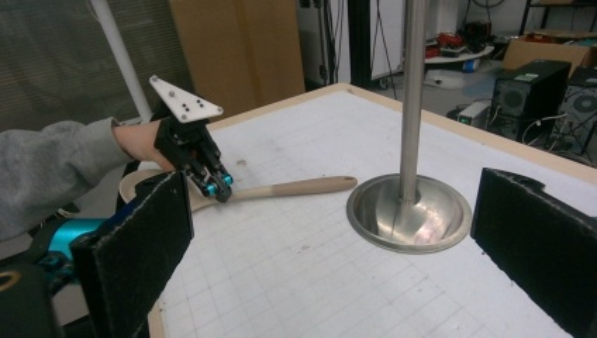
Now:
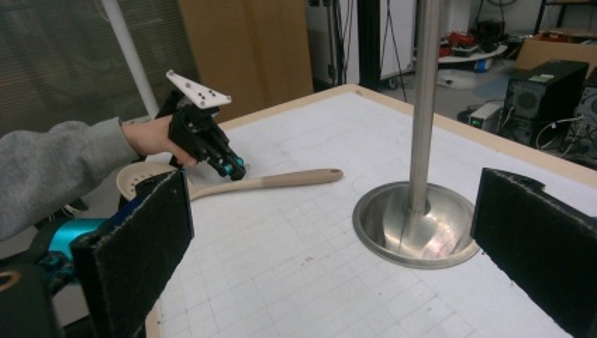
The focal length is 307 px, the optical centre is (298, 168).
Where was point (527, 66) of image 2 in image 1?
[513, 66]
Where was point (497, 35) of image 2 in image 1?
[484, 36]
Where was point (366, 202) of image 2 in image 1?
[359, 193]
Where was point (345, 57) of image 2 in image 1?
[336, 57]
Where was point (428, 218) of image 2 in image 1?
[418, 207]
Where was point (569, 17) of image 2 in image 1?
[552, 18]
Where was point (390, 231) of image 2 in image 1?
[383, 220]
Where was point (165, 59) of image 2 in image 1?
[156, 61]
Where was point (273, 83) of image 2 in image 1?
[265, 84]
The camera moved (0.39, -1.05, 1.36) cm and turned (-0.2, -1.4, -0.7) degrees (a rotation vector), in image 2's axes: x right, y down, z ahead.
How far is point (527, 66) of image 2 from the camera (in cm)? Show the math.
Same point in image 1: (513, 66)
Lens distortion: small
Corrected for the turn = (513, 66) rotated by (0.2, 1.4, 0.7) degrees = (526, 66)
Parallax in x = 526 - 527 = -1 px, too small to triangulate
Depth: about 268.7 cm
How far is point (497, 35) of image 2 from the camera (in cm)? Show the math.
Same point in image 1: (484, 36)
Lens distortion: small
Corrected for the turn = (484, 36) rotated by (0.2, 1.4, 0.7) degrees = (496, 35)
Parallax in x = 496 - 497 = -1 px, too small to triangulate
Depth: about 323.6 cm
